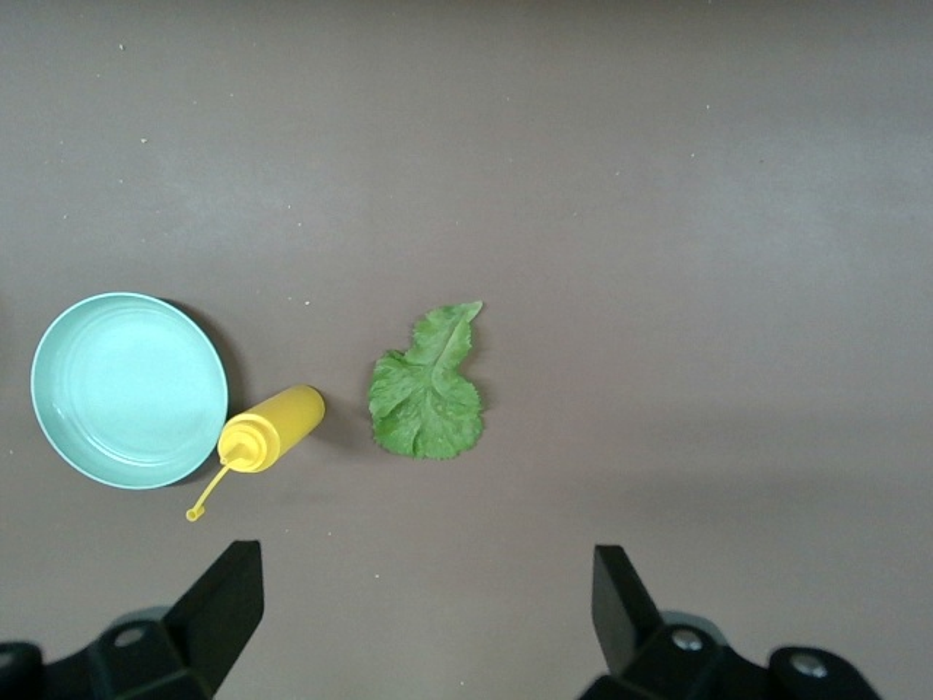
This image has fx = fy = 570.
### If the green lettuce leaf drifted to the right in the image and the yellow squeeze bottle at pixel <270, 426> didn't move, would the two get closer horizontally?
no

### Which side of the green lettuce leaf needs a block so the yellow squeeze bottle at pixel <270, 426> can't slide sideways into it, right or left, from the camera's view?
left

